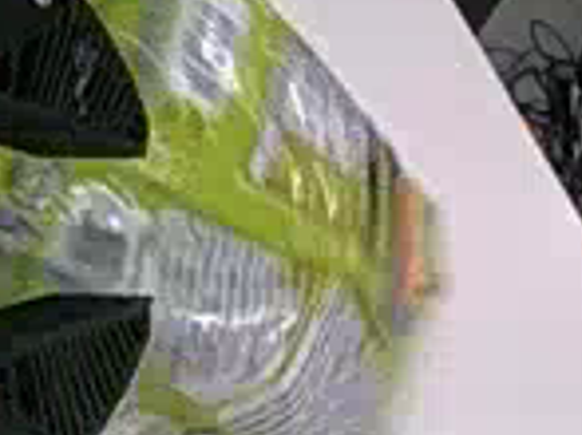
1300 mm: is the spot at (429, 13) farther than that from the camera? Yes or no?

No

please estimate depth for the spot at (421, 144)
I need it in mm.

Close to 487 mm.

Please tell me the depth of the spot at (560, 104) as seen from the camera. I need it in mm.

Maybe 2033 mm.

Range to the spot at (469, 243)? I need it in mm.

It's 502 mm away.

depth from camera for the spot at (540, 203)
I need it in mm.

Around 564 mm.

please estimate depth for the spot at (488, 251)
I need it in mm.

Roughly 515 mm.

